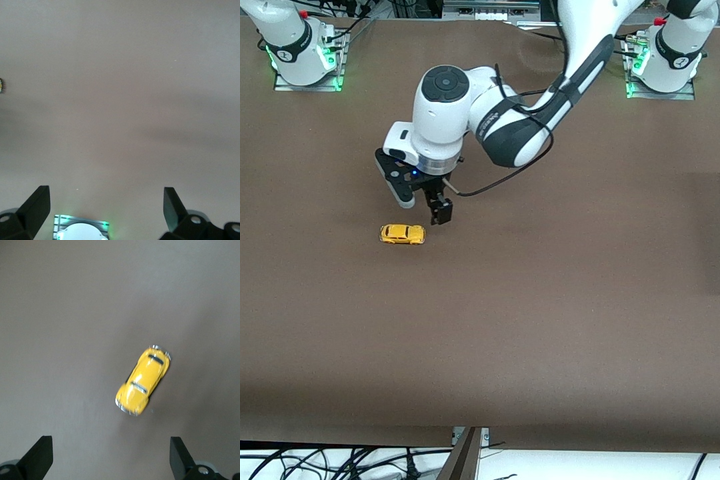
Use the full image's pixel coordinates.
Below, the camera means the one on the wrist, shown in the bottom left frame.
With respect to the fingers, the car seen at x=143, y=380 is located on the right.
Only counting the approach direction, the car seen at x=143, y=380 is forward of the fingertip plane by 129 mm.
